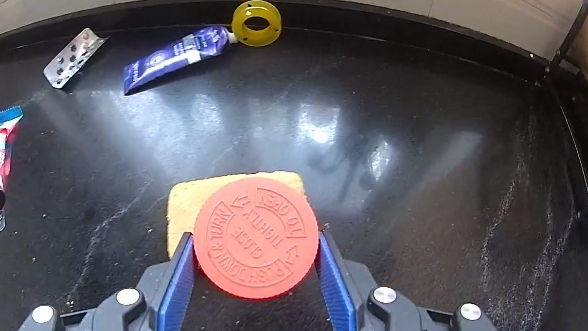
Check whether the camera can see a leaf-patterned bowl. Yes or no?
No.
